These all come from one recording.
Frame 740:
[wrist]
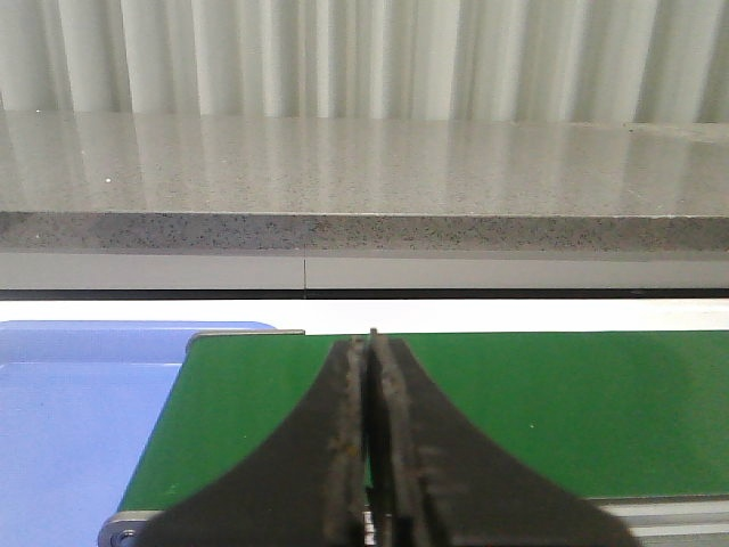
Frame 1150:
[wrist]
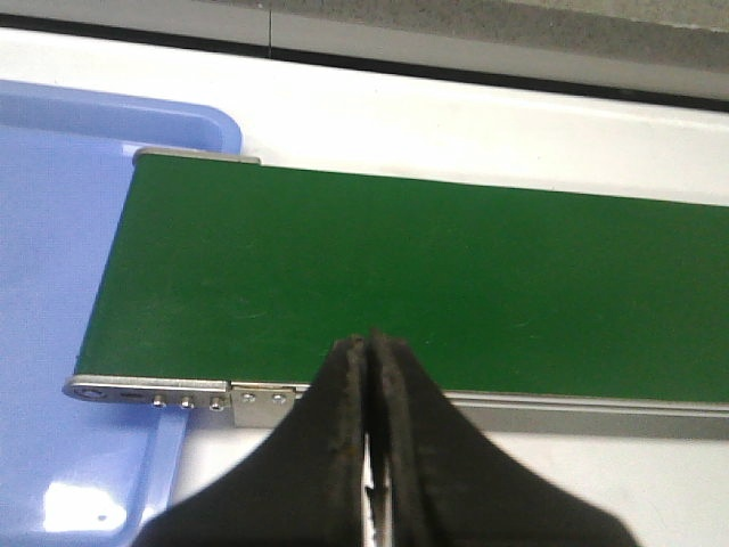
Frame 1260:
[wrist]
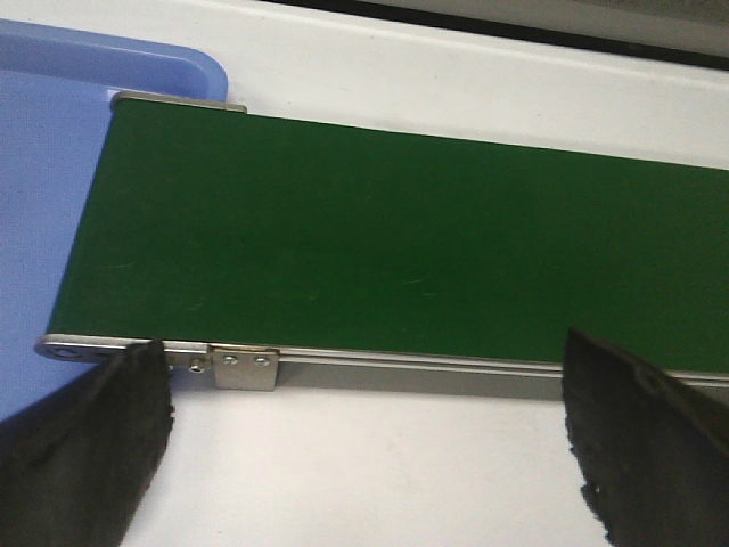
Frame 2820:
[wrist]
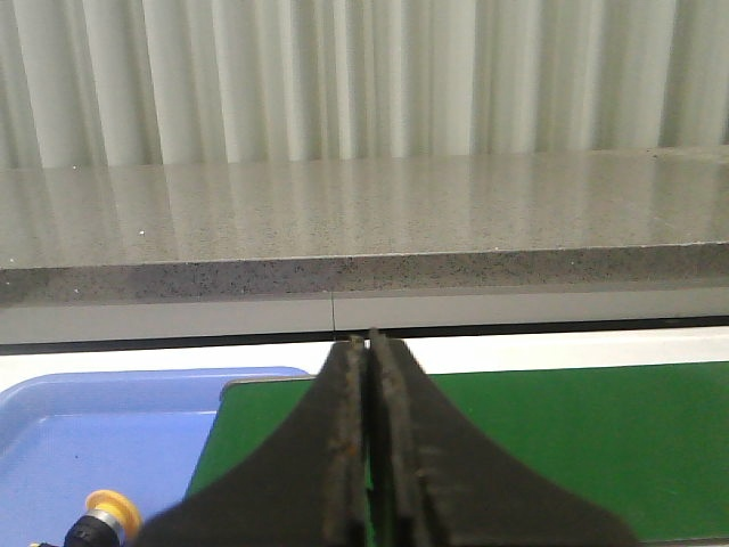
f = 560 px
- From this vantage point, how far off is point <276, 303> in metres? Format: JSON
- {"estimate_m": 0.589}
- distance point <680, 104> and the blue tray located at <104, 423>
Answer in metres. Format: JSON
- {"estimate_m": 1.087}
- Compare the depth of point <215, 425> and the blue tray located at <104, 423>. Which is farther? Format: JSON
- {"estimate": "blue tray located at <104, 423>"}
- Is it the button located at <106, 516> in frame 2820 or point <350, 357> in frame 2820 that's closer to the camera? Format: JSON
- {"estimate": "point <350, 357> in frame 2820"}
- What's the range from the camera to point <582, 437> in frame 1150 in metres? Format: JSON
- {"estimate_m": 0.363}
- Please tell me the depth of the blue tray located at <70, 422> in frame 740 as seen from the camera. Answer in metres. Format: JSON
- {"estimate_m": 0.402}
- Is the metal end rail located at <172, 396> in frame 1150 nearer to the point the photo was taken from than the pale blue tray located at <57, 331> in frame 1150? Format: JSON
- {"estimate": true}
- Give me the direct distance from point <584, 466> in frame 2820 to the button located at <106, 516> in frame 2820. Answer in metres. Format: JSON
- {"estimate_m": 0.281}
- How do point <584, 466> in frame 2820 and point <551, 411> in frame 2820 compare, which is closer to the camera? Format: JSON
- {"estimate": "point <584, 466> in frame 2820"}
